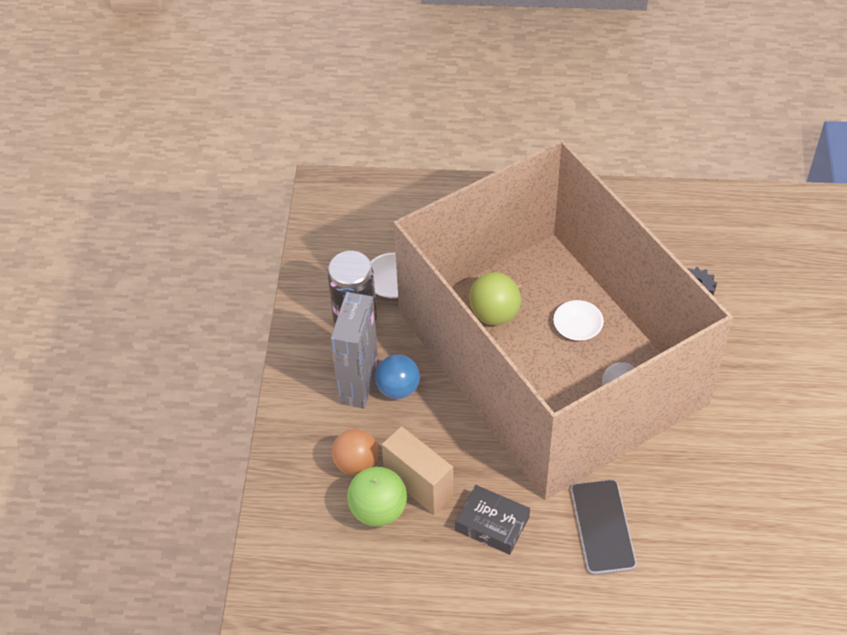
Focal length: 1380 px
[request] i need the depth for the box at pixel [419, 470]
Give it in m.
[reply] approx. 1.91 metres
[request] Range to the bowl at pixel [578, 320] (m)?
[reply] approx. 2.15 metres
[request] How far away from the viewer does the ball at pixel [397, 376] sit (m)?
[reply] approx. 2.03 metres
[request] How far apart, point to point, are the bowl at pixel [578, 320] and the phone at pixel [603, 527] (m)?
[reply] approx. 0.36 metres
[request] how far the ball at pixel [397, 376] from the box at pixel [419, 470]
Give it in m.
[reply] approx. 0.18 metres
